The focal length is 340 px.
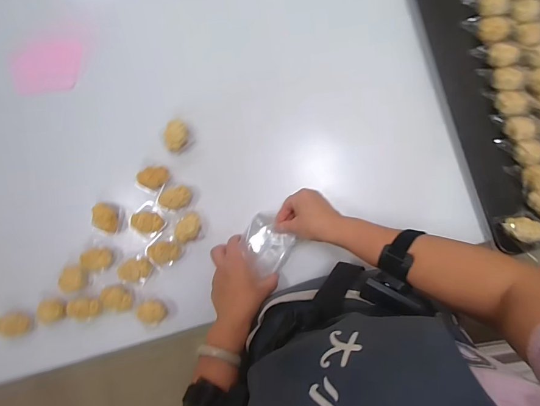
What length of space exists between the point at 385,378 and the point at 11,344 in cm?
64.0

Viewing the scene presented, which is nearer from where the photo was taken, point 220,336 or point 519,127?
point 220,336

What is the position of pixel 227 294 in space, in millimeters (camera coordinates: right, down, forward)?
(-61, 130, 485)

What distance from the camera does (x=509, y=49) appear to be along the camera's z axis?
536 millimetres

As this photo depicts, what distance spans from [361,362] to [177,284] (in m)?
0.397

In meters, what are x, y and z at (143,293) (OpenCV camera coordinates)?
(-0.214, 0.153, 0.577)

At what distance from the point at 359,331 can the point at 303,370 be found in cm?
6.0

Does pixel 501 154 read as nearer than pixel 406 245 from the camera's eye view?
No

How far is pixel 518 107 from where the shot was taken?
53.8 centimetres

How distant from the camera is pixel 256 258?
0.554 metres

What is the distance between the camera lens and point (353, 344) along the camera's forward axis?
276 millimetres

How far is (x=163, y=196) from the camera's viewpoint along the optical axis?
0.565m

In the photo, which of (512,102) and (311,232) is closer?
(311,232)

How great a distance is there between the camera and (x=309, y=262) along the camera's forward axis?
0.577 meters

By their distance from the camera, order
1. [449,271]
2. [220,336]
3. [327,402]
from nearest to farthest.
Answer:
[327,402] → [449,271] → [220,336]

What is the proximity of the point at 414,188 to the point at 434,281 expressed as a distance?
0.902ft

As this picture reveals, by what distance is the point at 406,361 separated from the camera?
9.56 inches

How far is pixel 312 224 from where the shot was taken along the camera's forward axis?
0.467 meters

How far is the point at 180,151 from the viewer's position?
0.583 m

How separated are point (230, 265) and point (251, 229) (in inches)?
2.79

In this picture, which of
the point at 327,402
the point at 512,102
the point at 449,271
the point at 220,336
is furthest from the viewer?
the point at 512,102

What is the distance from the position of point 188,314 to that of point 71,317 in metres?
0.195

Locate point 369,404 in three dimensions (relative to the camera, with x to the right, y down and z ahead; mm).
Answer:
(69, 141, 239)
